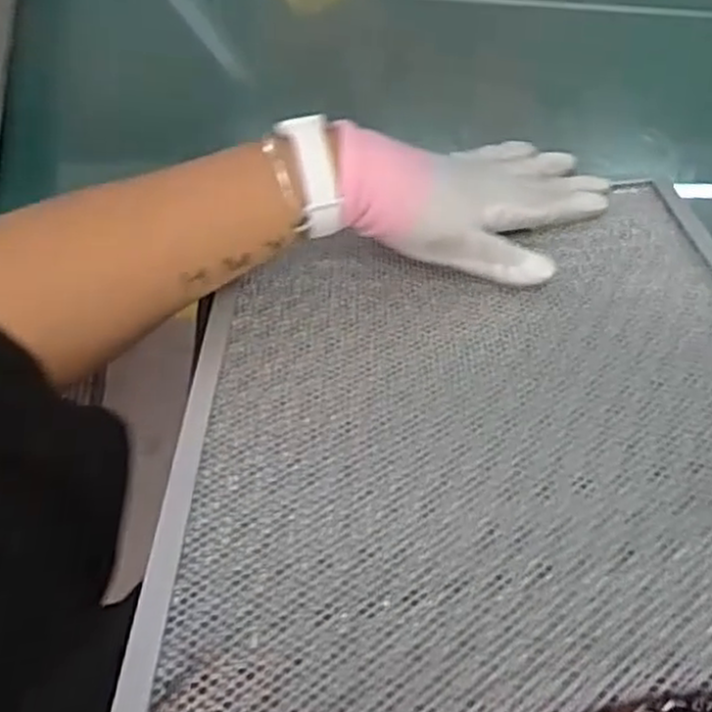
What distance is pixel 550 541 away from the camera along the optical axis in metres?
0.287

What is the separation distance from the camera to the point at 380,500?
32.1 cm

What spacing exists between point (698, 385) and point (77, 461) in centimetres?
28.5

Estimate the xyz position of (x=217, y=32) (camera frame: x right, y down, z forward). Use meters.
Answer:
(-0.177, -0.430, 1.029)

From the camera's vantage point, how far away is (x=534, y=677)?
0.252 meters

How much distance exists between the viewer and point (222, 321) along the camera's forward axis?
421mm

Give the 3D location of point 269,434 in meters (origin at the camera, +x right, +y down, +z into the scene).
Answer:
(-0.035, 0.033, 0.358)

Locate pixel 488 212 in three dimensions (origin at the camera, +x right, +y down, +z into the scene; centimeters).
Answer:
(7.6, -8.2, 42.7)

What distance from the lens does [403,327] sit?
0.397m

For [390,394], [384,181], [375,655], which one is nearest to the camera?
[375,655]

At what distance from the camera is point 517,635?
262 mm

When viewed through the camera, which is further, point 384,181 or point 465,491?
point 384,181

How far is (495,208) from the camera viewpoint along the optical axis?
42.7 centimetres

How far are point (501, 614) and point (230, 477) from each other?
0.130 metres

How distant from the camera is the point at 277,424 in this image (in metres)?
0.361

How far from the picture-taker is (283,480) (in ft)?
1.108

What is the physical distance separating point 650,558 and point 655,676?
4.2 centimetres

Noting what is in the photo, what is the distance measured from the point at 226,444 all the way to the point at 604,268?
216mm

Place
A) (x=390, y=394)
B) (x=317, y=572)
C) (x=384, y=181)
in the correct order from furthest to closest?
(x=384, y=181), (x=390, y=394), (x=317, y=572)

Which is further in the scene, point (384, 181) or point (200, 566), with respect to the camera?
point (384, 181)

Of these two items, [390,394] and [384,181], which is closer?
[390,394]

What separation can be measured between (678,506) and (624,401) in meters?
0.062

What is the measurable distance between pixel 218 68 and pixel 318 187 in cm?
75.5
